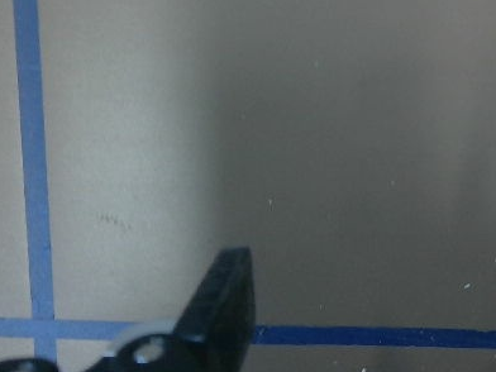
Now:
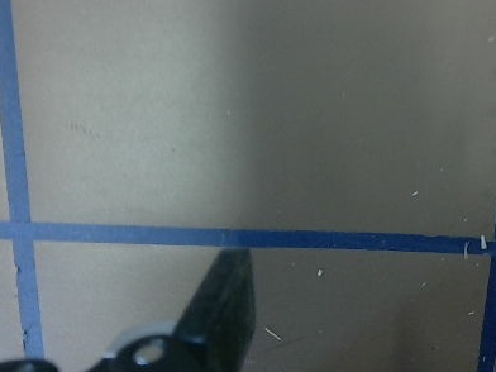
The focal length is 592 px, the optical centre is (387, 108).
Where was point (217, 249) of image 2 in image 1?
[253, 347]
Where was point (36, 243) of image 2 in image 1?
[59, 342]
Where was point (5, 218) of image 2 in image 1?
[27, 315]
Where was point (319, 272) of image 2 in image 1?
[363, 371]
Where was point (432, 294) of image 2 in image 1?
out of view
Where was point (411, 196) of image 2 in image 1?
[463, 289]
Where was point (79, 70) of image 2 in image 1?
[111, 158]
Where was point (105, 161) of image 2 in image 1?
[137, 254]
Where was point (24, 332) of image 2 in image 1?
out of view
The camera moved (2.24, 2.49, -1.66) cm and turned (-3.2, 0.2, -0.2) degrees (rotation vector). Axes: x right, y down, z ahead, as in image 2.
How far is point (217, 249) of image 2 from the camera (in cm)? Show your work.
In image 1: (253, 347)
Lens distortion: small
With the camera's turn undone = (253, 347) rotated by (3.2, -0.2, 0.2) degrees = (253, 309)
Disparity in y = 309 - 249 = 60 px
Pixels from centre = 309 - 108 = 201 px
Depth = (focal length * move down - pixels from centre * move ahead) / disparity = (592 * 2.49 - 201 * (-1.66)) / 60 = (1474.08 - (-333.66)) / 60 = 1807.74 / 60 = 30.1 cm
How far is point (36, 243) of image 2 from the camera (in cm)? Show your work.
In image 1: (59, 342)
Lens distortion: small
With the camera's turn undone = (59, 342) rotated by (3.2, -0.2, 0.2) degrees = (62, 304)
Disparity in y = 304 - 243 = 61 px
Pixels from centre = 304 - 108 = 196 px
Depth = (focal length * move down - pixels from centre * move ahead) / disparity = (592 * 2.49 - 196 * (-1.66)) / 61 = (1474.08 - (-325.36)) / 61 = 1799.44 / 61 = 29.5 cm
